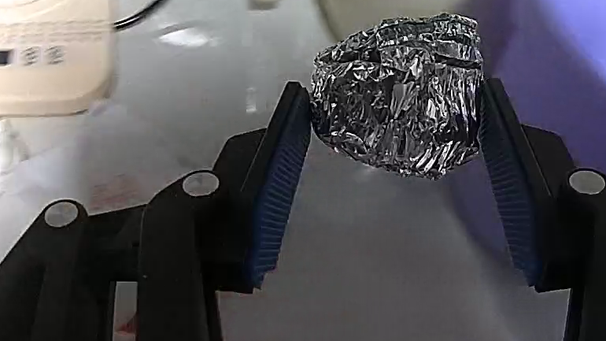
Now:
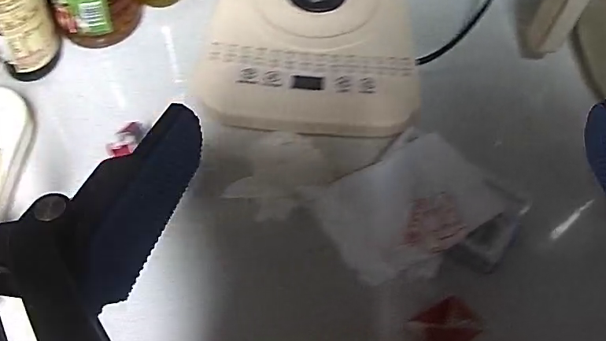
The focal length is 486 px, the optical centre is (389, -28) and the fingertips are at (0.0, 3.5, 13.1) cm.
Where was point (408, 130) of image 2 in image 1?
[97, 102]
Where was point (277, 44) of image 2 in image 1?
out of view
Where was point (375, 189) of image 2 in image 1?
[51, 173]
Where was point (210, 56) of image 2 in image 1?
out of view
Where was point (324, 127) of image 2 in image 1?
[14, 107]
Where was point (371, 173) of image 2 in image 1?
[50, 155]
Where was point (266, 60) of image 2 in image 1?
out of view
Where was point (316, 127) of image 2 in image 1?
[7, 106]
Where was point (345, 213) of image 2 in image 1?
[22, 202]
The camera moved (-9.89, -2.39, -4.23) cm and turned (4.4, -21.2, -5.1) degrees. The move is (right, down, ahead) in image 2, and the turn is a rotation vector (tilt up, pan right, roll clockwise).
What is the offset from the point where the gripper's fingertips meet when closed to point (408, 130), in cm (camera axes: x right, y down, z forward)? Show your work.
In image 1: (97, 102)
Lens distortion: too large to triangulate
Estimated depth ~ 34.0 cm
Right of the camera ~ 1.4 cm
Down from the camera ~ 11.4 cm
From the fingertips = (right, down, depth) - fingertips = (1.4, 11.4, 34.0) - (0.0, 3.5, 13.1) = (1.4, 7.9, 20.9) cm
Between the fingers? no
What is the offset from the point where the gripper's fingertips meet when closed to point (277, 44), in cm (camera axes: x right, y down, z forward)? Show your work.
In image 1: out of view, so can't triangulate
Estimated depth ~ 37.8 cm
Right of the camera ~ -8.9 cm
Down from the camera ~ 5.7 cm
From the fingertips = (right, down, depth) - fingertips = (-8.9, 5.7, 37.8) - (0.0, 3.5, 13.1) = (-8.9, 2.2, 24.7) cm
Between the fingers? no
